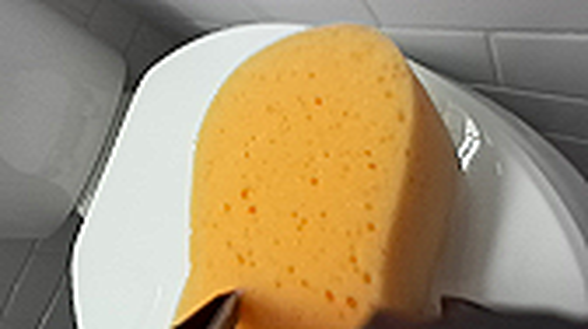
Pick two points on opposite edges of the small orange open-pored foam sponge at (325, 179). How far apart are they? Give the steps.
Physical span ≈ 11.7 cm
Edges: (198, 164), (452, 195)
Span in pixels = √((452 - 198)² + (195 - 164)²) = 256 px
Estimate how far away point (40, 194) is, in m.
0.449
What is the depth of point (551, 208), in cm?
12.2
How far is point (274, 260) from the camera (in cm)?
11.5
